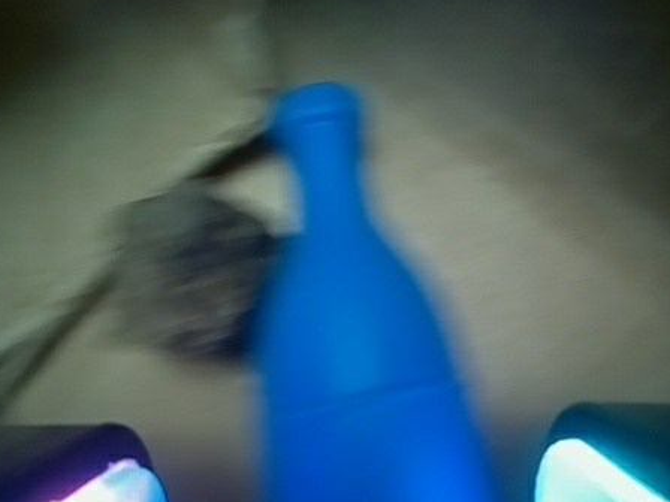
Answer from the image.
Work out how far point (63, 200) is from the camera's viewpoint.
approximately 10.2 cm
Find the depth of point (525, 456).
approximately 8.5 cm
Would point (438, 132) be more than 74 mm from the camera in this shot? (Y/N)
Y
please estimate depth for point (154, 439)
approximately 9.2 cm
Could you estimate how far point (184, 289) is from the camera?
approximately 7.2 cm
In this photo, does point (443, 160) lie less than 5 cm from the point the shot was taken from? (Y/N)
N
